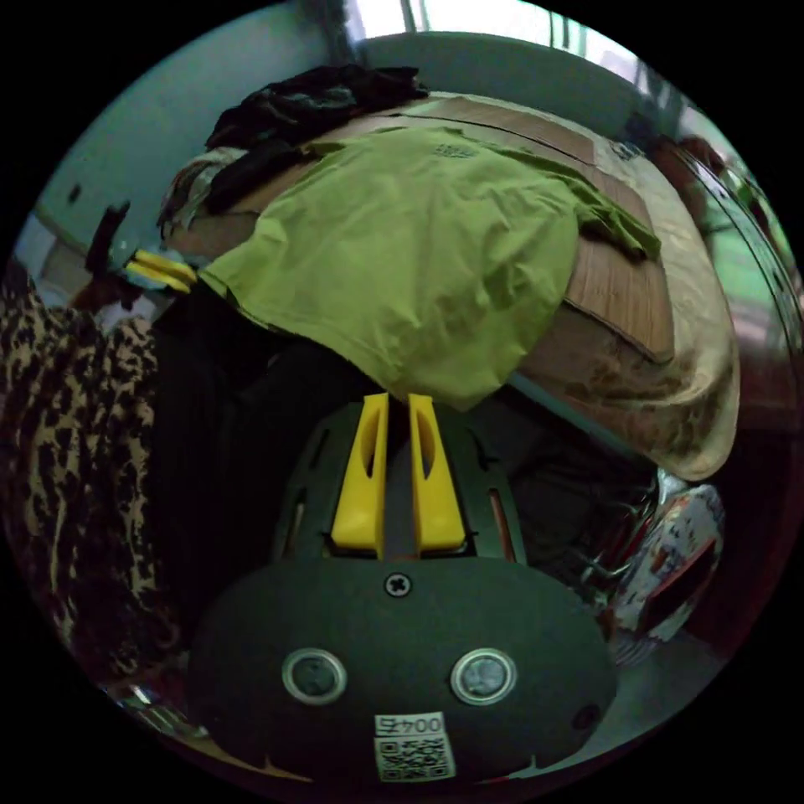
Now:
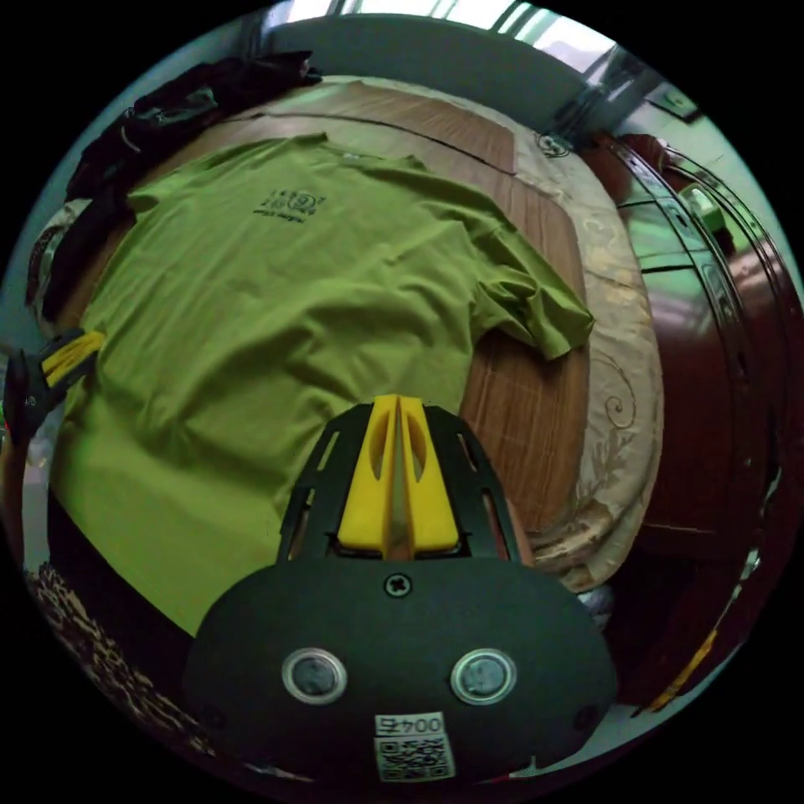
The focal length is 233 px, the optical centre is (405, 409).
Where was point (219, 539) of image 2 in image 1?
[398, 291]
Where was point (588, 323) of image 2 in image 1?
[657, 241]
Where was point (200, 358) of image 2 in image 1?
[404, 206]
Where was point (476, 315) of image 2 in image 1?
[577, 215]
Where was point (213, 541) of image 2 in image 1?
[391, 293]
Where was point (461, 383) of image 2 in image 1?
[573, 239]
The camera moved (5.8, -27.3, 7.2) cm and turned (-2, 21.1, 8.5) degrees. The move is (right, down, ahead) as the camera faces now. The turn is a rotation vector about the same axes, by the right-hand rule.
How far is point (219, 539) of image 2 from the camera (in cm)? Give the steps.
Same point in image 1: (398, 291)
Lens distortion: too large to triangulate
Depth by eye ≈ 16.6 cm
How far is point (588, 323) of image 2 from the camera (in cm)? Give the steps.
Same point in image 1: (657, 241)
Lens distortion: too large to triangulate
Depth by eye ≈ 28.1 cm
